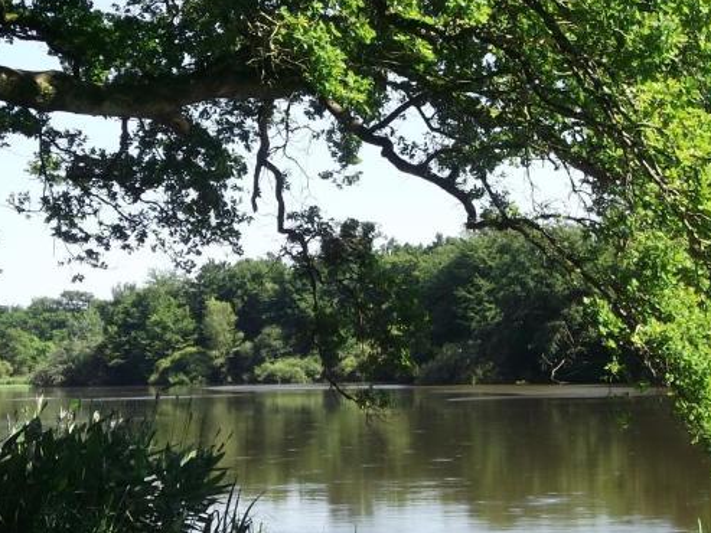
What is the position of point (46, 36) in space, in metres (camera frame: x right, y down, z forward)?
(-2.35, -1.76, 10.21)

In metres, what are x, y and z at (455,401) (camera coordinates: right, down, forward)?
(3.86, 5.22, 50.25)

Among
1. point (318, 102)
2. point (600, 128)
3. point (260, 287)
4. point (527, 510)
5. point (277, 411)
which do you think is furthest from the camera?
point (260, 287)

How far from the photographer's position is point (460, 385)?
217 feet

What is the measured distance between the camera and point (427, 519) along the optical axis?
740 inches

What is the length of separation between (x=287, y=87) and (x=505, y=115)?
4.83 feet

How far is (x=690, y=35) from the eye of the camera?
7.82 metres

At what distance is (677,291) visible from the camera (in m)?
8.15

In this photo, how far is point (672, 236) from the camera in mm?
8202

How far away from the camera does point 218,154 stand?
12.0 meters

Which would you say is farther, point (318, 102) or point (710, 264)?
point (318, 102)

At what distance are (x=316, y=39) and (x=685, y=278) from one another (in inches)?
111

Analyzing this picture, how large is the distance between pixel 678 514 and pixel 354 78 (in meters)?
12.7

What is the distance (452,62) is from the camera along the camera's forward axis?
8820 mm

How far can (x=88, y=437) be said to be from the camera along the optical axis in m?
13.2

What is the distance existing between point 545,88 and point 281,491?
50.7ft

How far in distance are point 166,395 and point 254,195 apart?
6108 centimetres

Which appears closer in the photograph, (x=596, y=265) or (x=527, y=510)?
(x=596, y=265)

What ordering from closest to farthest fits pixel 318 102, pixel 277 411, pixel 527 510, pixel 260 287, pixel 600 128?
pixel 600 128, pixel 318 102, pixel 527 510, pixel 277 411, pixel 260 287

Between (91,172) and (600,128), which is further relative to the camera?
(91,172)

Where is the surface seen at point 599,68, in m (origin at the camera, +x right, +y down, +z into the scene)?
(1.48, -1.20, 7.89)

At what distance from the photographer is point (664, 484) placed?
21964 mm

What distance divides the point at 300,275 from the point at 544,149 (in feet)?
11.6
